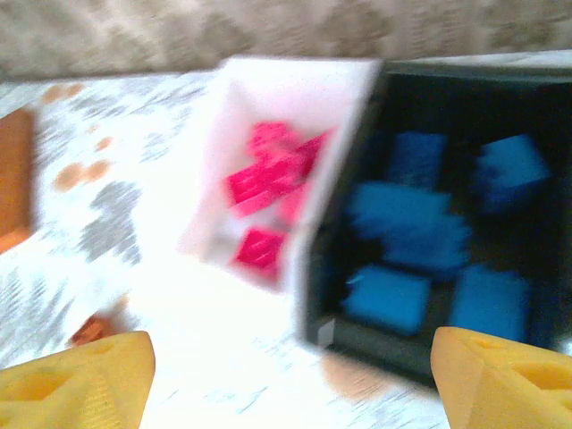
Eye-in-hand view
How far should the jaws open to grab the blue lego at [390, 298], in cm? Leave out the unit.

4.5

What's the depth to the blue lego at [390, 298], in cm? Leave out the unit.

20.0

